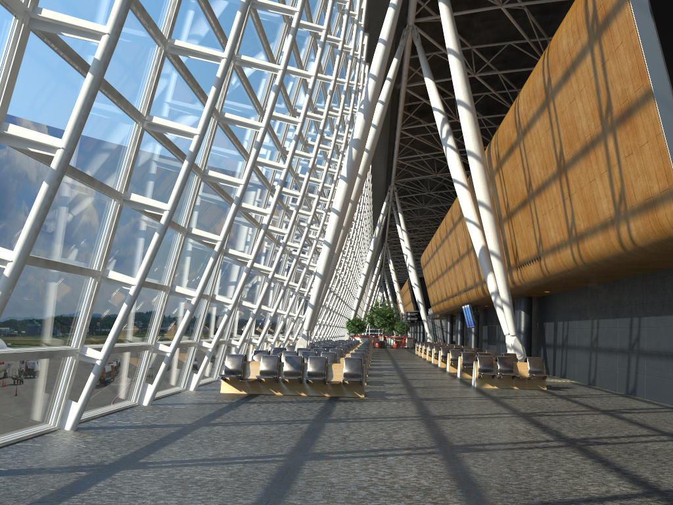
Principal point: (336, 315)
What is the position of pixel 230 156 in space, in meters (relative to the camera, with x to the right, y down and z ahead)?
(-2.25, -3.37, 12.26)

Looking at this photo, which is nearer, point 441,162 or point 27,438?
point 27,438

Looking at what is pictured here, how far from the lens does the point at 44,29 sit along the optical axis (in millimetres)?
5383

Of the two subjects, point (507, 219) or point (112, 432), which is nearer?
point (112, 432)

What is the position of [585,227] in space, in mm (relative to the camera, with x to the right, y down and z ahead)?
(5528, -1946, 12877)

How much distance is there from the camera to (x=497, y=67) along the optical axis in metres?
34.8

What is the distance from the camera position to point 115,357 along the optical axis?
9430 millimetres

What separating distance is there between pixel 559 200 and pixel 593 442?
25.4ft

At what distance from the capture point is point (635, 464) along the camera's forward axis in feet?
22.0

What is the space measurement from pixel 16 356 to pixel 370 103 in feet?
50.2

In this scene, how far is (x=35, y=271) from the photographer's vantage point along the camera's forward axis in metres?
6.68

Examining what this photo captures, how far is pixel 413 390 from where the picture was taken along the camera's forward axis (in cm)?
1474

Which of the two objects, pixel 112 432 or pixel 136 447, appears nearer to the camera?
pixel 136 447

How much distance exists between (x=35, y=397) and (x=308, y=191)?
1627 centimetres

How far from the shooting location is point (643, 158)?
9.79 m

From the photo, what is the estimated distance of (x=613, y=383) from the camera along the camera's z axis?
1592 cm

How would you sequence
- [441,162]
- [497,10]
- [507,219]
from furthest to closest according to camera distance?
[441,162], [497,10], [507,219]

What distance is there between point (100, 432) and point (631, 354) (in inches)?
505

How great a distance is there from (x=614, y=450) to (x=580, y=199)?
701 cm

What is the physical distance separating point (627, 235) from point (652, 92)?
2.80 metres

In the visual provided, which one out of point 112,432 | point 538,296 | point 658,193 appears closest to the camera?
point 112,432

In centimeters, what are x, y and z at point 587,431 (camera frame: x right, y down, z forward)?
(388, 179, 894)
